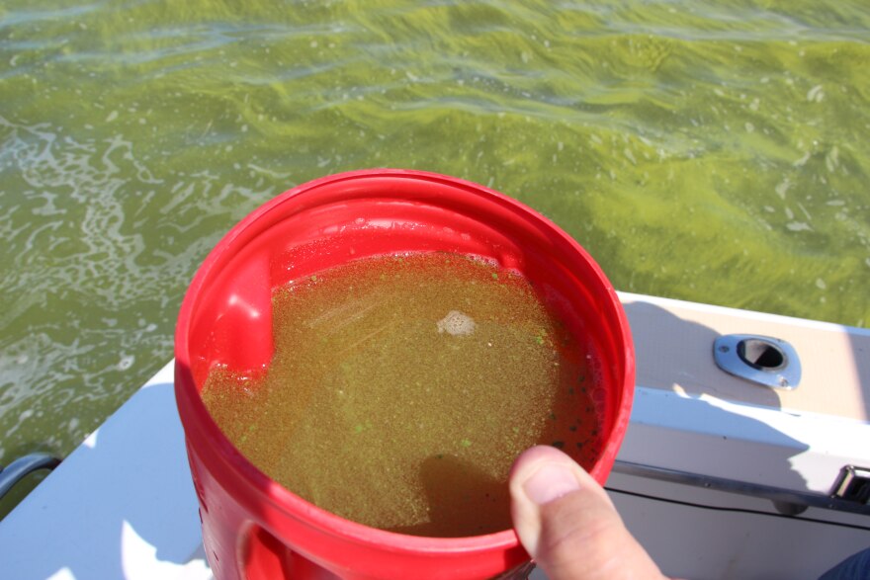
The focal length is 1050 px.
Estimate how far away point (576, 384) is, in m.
0.429
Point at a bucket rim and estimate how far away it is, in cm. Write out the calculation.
Location: (294, 500)
Edge pixels: (179, 397), (634, 358)
Span in pixels = √((634 - 179)² + (397 - 358)²) = 457 px
True span ≈ 15.3 cm
Depth = focal length · true span / span in pixels = 1050 · 15.3 / 457 = 35.2 cm
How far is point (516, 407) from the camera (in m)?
0.421
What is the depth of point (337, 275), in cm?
46.5
